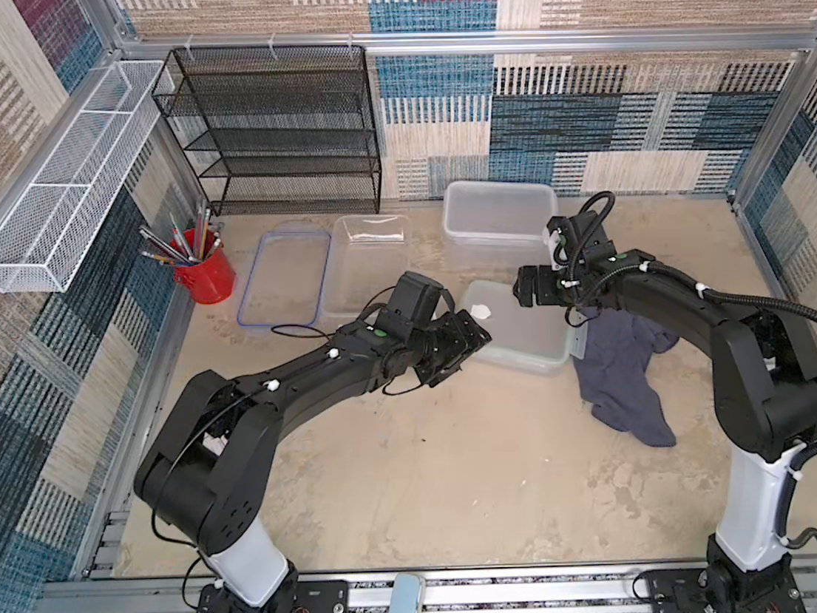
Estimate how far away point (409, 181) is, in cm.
122.2
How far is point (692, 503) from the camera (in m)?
0.835
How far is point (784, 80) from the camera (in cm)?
104.8
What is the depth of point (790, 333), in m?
0.538
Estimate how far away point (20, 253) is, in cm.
69.3
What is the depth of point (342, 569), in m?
0.787
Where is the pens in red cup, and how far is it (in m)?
(179, 251), 1.022 m
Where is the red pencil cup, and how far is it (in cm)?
(208, 273), 102.1 cm
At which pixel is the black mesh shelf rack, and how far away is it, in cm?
(264, 129), 111.1 cm
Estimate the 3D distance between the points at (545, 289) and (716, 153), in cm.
57.4
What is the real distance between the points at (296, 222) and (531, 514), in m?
0.742
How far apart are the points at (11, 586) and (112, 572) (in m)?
0.114
